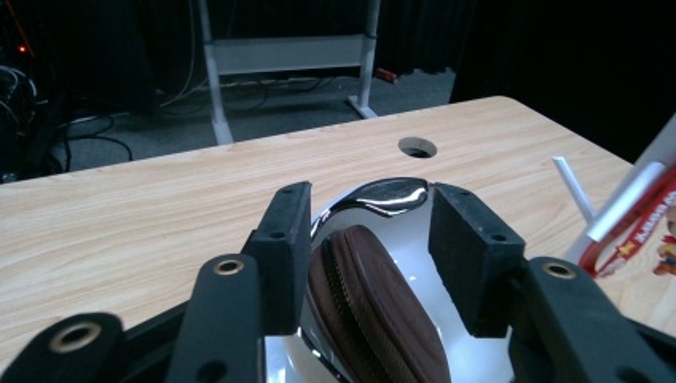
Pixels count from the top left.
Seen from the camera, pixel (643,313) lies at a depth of 10.9 inches.
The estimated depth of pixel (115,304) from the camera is 9.7 inches.
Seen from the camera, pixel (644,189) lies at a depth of 7.2 inches.
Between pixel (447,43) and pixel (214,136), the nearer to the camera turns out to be pixel (214,136).
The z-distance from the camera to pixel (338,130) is 18.0 inches.
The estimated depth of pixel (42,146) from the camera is 52.5 inches.
